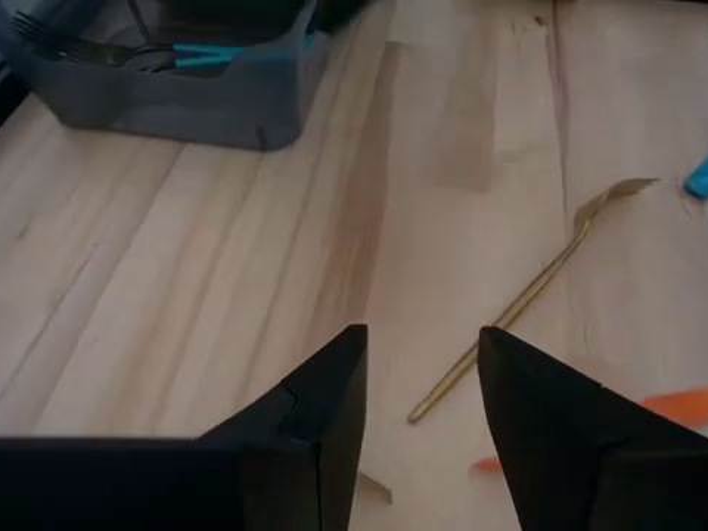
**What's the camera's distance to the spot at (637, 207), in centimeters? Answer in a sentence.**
Relative to the camera, the spot at (637, 207) sits at a depth of 29.3 centimeters.

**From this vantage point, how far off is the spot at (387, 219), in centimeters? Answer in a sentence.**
The estimated depth of the spot at (387, 219) from the camera is 29.4 centimeters.

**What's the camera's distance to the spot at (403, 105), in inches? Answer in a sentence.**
From the lens, the spot at (403, 105) is about 13.8 inches away.

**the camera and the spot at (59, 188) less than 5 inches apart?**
No.

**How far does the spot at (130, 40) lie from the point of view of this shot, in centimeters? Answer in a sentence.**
The spot at (130, 40) lies at roughly 39.6 centimeters from the camera.

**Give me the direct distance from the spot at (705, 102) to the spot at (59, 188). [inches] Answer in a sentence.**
The actual distance between the spot at (705, 102) and the spot at (59, 188) is close to 18.2 inches.

